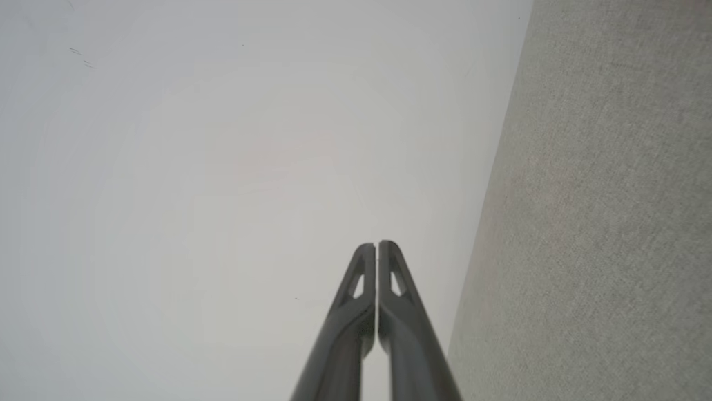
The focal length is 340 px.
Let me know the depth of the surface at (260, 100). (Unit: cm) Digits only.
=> 51.6
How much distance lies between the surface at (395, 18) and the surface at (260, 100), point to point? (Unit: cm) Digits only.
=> 23.1
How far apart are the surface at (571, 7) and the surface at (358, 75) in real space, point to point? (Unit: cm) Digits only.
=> 30.6
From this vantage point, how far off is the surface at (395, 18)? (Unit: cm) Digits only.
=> 47.0
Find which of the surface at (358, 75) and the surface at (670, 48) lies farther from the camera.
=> surface at (358, 75)
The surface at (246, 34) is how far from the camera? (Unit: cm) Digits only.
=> 47.8
